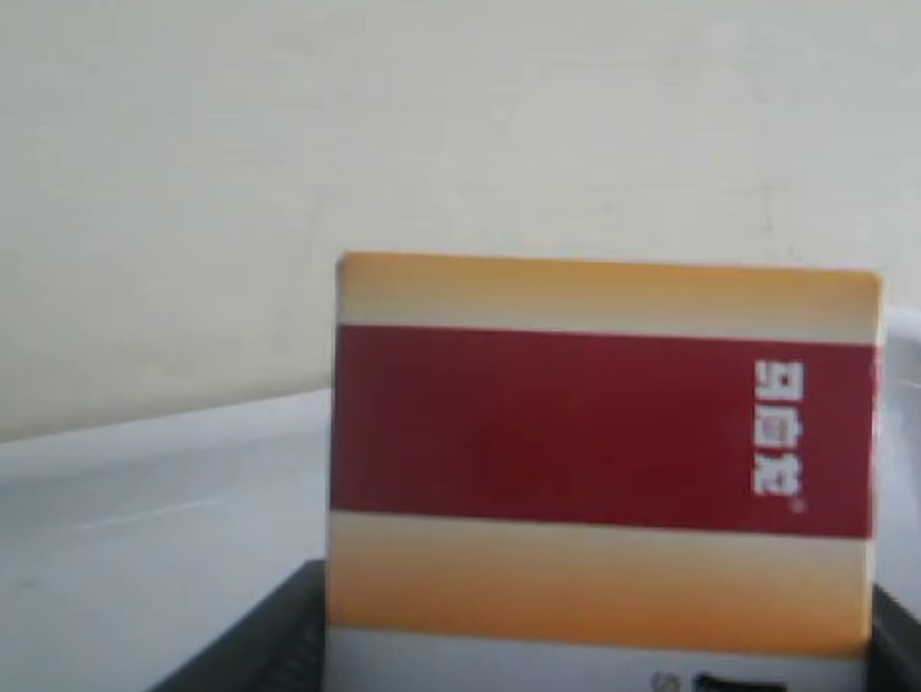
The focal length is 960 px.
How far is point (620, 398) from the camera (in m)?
0.10
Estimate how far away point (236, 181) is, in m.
0.19
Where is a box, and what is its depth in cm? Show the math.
Pixel: (600, 493)
Opposite edges: (330, 570), (871, 591)
Apparent size = √((871 − 330)² + (591 − 570)²) = 541 px
Actual size ≈ 5.5 cm
Depth = focal length × actual size / apparent size = 960 × 5.5 / 541 = 9.8 cm
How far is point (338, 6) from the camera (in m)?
0.20
